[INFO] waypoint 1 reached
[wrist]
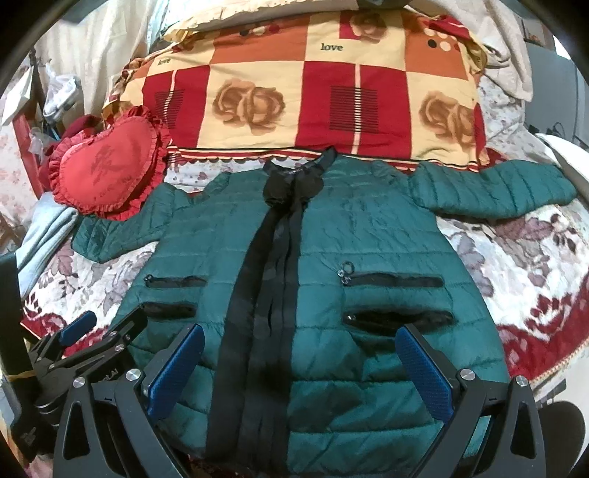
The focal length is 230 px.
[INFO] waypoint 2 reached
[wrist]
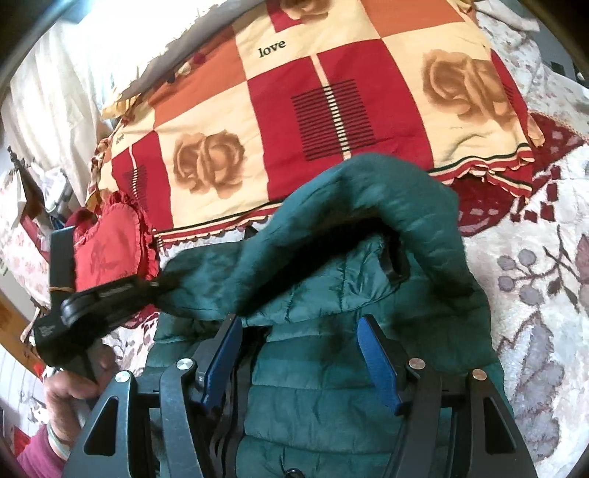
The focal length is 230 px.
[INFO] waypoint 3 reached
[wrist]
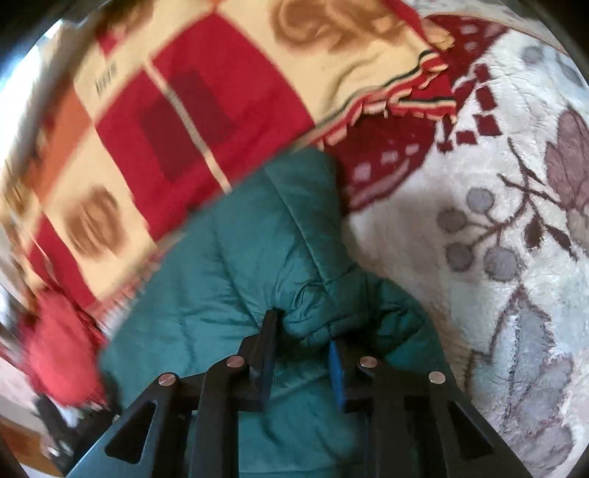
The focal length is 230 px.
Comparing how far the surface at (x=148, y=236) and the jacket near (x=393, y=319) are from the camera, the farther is the surface at (x=148, y=236).
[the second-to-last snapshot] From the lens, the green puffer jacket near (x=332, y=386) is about fourteen centimetres away.
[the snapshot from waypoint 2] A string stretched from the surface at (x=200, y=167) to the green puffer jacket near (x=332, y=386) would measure forty-six centimetres.
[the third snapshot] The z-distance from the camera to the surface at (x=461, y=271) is eleven centimetres.
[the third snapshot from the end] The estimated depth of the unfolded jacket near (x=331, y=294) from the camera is twenty-two centimetres.
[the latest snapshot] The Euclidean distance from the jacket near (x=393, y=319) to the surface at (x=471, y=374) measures six centimetres.
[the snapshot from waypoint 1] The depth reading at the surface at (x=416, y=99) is forty centimetres.
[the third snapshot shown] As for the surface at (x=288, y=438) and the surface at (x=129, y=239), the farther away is the surface at (x=129, y=239).
